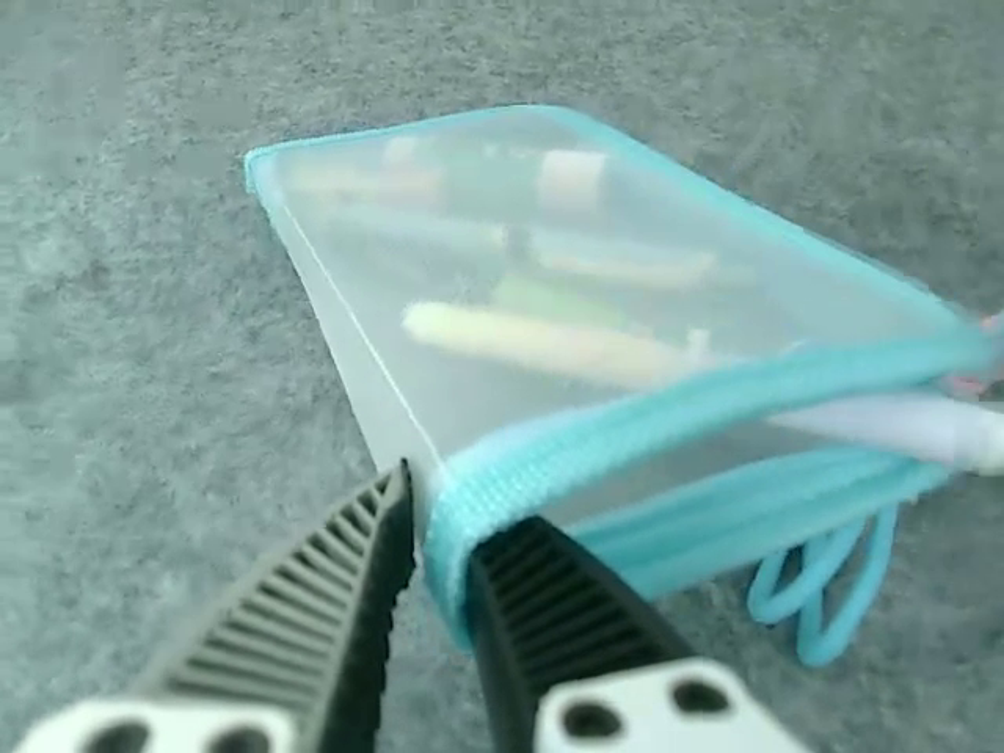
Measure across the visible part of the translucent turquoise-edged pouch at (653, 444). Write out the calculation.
Physical size ≈ 19.0 cm
Endpoints: (294, 261), (884, 562)
Apparent size = √((884 - 294)² + (562 - 261)²) = 662 px
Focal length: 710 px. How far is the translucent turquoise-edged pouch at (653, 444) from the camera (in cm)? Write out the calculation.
Distance = focal length · physical size / apparent size = 710 · 19.0 / 662 = 20.4 cm
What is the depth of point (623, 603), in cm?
9.0
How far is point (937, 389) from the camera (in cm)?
13.4
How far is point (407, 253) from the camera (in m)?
0.213
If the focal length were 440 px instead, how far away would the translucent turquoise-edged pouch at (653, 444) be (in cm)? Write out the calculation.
Distance = focal length · physical size / apparent size = 440 · 19.0 / 662 = 12.6 cm
